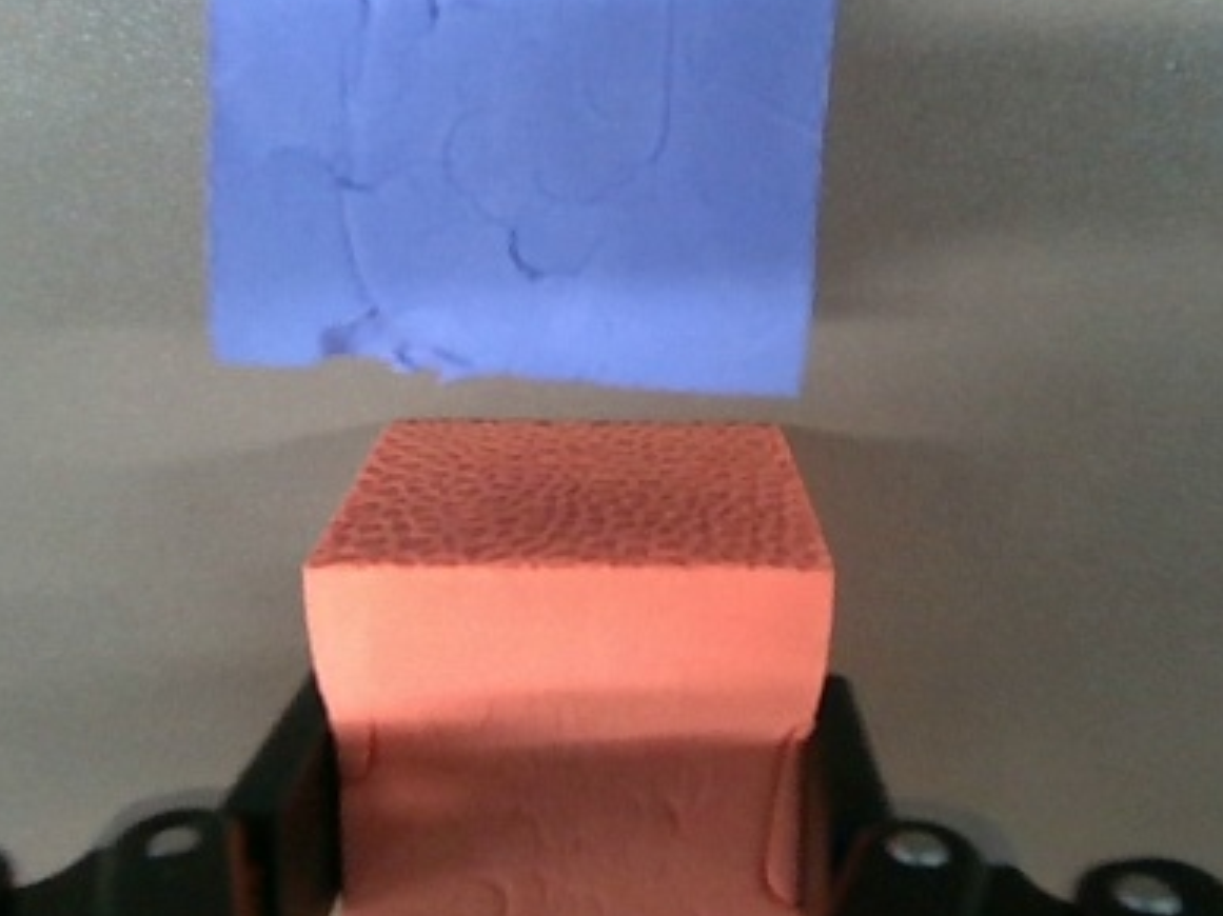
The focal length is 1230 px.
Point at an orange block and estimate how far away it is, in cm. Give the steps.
Location: (570, 620)
Edges: (339, 740), (801, 740)
Apparent size = 801 − 339 = 462 px
Real size ≈ 5.1 cm
Distance from the camera = focal length × real size ÷ apparent size = 1230 × 5.1 ÷ 462 = 13.6 cm
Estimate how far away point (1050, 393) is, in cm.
18.9
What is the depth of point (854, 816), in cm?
12.4
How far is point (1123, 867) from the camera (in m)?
0.111
